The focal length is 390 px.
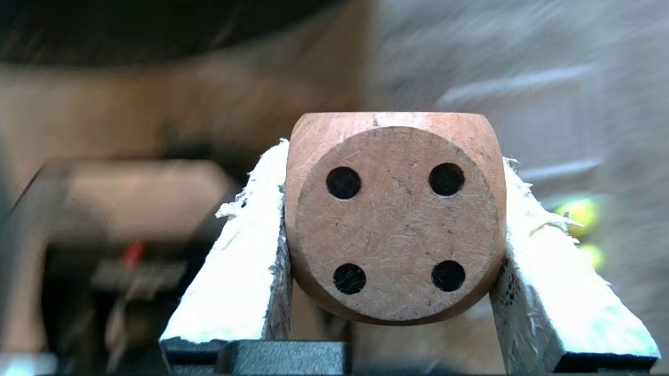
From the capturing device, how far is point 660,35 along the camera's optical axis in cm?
64.1

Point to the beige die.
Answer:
[395, 217]

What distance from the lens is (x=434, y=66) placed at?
2.252 feet

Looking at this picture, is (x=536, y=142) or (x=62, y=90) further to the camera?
(x=62, y=90)

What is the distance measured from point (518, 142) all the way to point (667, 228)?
0.33 metres

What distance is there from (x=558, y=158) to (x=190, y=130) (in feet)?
2.28

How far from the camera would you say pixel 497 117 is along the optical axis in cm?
68.6

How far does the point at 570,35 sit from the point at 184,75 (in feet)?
2.33

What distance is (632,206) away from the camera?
0.69 meters

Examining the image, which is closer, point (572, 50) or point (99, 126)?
point (572, 50)

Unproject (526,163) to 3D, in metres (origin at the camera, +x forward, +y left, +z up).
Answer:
(0.692, -0.354, 0.044)

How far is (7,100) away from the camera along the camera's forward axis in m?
0.79

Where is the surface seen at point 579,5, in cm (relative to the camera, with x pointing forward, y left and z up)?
(64.7, -43.2, 32.1)

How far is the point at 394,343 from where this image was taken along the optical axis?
2.527 feet

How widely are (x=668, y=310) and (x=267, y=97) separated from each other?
866 mm

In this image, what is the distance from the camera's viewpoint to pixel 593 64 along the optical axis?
657 millimetres

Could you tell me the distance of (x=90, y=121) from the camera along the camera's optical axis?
2.541 feet
